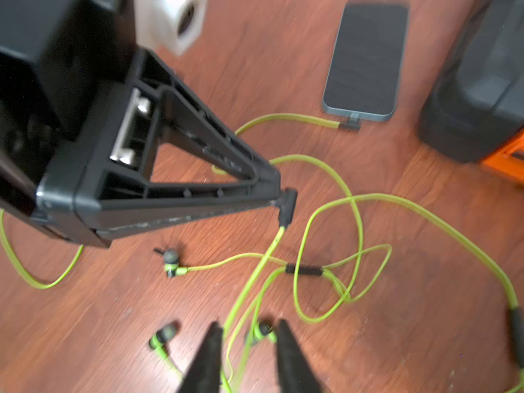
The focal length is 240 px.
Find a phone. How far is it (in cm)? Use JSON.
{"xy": [360, 89], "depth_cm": 24.5}
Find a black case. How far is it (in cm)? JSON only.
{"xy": [523, 71], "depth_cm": 15.1}
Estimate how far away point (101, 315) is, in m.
0.222
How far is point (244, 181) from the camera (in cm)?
12.1
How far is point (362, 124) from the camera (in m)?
0.240
